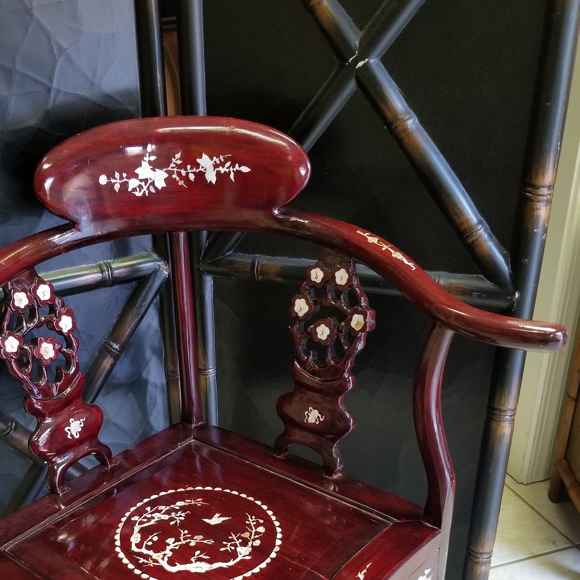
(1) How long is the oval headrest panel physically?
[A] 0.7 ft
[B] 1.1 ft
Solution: B
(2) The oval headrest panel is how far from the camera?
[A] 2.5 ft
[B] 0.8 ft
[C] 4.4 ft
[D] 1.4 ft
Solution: C
